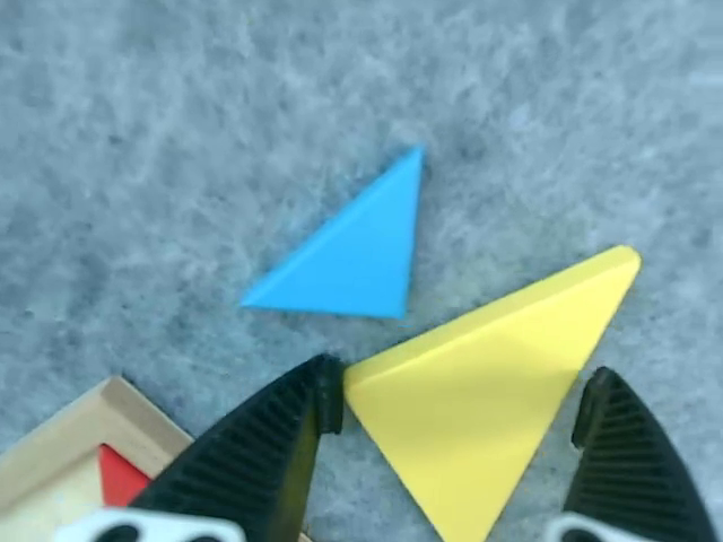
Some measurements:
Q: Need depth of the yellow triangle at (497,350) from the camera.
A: About 108 mm
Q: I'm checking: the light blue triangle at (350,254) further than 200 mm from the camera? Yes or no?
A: No
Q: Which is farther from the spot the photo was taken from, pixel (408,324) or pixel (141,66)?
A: Pixel (408,324)
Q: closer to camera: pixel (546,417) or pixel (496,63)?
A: Pixel (496,63)
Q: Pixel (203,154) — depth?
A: About 99 mm
